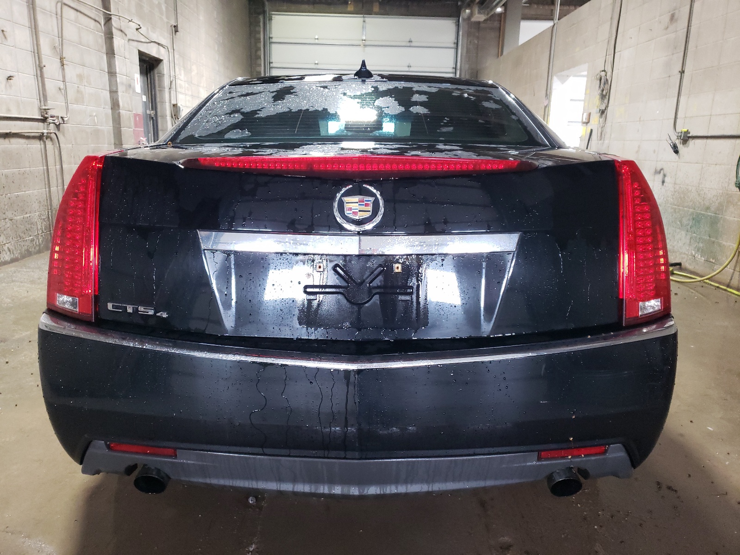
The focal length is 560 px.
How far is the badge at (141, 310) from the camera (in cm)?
136.5
